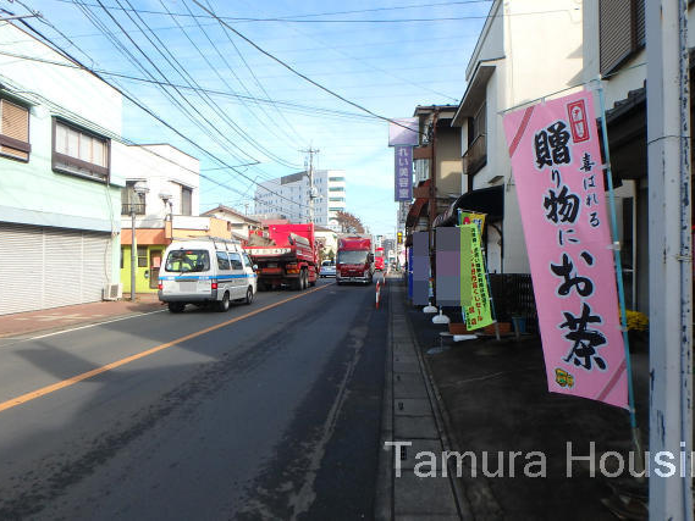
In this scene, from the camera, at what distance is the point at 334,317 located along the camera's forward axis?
14079mm

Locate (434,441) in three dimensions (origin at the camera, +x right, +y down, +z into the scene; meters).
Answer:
(0.84, 1.75, 4.61)

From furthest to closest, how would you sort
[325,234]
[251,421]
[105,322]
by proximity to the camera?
[325,234] > [105,322] > [251,421]

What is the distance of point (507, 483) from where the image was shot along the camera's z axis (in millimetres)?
3634

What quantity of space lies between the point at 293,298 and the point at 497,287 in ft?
39.2

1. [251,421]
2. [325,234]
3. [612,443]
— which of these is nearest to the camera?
[612,443]

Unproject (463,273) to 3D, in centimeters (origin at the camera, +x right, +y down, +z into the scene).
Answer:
(221, 26, 908)

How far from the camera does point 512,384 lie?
19.9 ft

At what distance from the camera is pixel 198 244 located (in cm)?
1490

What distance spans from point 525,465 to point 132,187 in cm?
2656

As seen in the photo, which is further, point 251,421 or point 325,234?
point 325,234

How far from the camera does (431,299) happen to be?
629 inches

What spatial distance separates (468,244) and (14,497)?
7489mm

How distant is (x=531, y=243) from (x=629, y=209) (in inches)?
267

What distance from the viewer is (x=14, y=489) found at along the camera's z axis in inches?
138

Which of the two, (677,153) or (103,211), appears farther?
(103,211)

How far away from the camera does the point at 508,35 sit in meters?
11.8

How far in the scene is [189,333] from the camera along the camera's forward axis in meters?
10.8

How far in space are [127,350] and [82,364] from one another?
3.72ft

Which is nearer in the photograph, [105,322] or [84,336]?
[84,336]

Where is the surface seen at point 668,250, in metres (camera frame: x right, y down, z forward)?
(1.53, -0.05, 2.26)

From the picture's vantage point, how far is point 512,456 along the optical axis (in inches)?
161

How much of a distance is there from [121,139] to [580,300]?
2021cm
